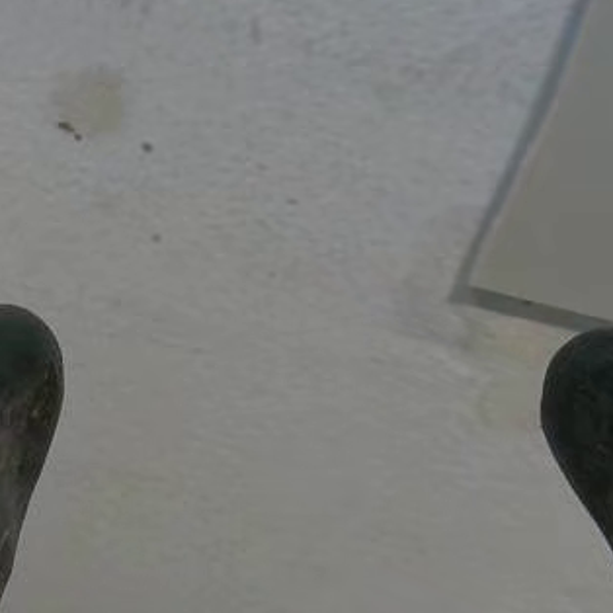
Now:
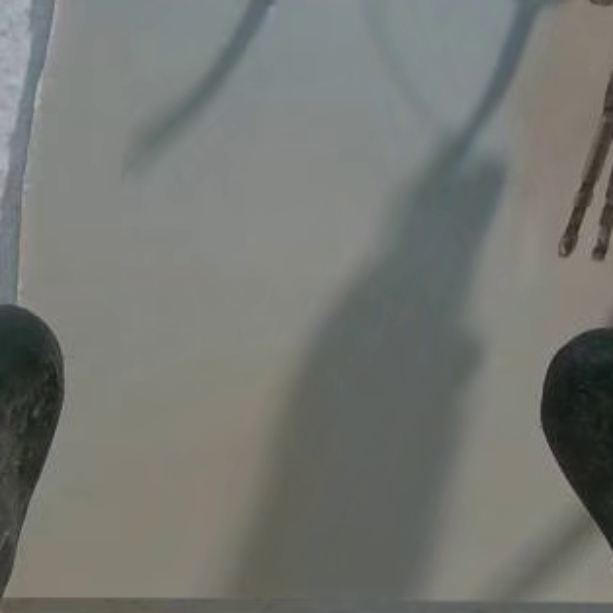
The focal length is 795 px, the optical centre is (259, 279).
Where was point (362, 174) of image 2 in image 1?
out of view
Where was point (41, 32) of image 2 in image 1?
out of view
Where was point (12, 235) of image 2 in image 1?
[572, 28]
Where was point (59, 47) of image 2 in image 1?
out of view
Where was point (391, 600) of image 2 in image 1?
out of view
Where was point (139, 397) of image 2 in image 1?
out of view
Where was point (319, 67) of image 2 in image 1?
out of view
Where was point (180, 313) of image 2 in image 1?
out of view
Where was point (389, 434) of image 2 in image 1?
out of view
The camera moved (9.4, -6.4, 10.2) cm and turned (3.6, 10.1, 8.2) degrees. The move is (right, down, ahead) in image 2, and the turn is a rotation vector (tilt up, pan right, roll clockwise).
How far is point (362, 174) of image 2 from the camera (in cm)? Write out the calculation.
Match in image 1: out of view, so can't triangulate
Depth by eye ≈ 17.7 cm
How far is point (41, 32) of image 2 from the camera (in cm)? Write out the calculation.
Match in image 1: out of view, so can't triangulate
Depth by eye ≈ 15.5 cm
